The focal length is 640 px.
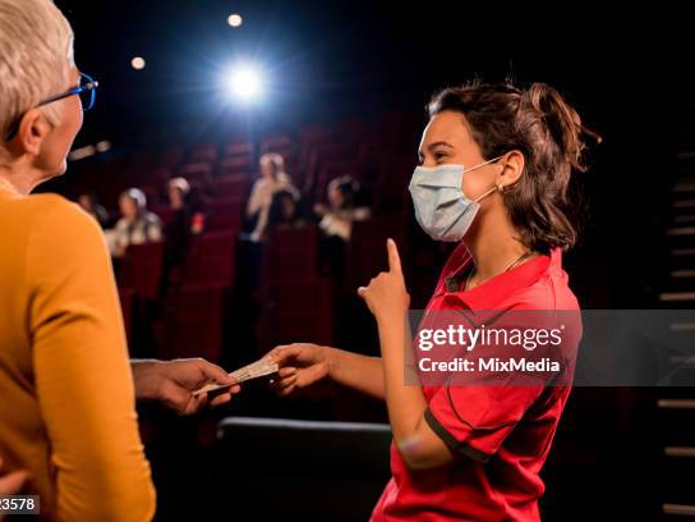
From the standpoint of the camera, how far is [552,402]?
1.00 meters

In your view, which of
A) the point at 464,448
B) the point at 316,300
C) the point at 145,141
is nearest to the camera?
the point at 464,448

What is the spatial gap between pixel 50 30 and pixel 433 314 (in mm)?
729

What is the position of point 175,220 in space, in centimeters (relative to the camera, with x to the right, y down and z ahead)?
(-148, -35, 549)

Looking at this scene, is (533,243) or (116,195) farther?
(116,195)

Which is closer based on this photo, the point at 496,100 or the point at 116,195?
the point at 496,100

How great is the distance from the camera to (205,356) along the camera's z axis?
3.84 m

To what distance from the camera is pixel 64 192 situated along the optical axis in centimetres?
764

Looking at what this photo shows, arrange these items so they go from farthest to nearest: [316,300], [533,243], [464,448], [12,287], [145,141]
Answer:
[145,141]
[316,300]
[533,243]
[464,448]
[12,287]

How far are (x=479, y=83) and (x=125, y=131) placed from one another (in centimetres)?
807

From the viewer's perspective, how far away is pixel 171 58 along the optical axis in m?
6.64

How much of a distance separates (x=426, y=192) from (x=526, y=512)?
574mm

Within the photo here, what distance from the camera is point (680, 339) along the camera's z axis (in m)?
2.71

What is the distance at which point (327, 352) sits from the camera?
3.90 feet

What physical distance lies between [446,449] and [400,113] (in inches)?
248

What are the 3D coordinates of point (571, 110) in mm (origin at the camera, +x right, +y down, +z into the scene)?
(414, -277, 1196)

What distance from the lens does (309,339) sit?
143 inches

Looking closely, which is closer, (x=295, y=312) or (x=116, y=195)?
(x=295, y=312)

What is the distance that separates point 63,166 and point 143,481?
35 cm

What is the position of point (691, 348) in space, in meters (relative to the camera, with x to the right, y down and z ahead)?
(1.41, 0.36, 2.67)

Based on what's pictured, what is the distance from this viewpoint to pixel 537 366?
0.93 metres

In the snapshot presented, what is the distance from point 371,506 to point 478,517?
1045mm

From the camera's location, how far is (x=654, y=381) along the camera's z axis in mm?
2641
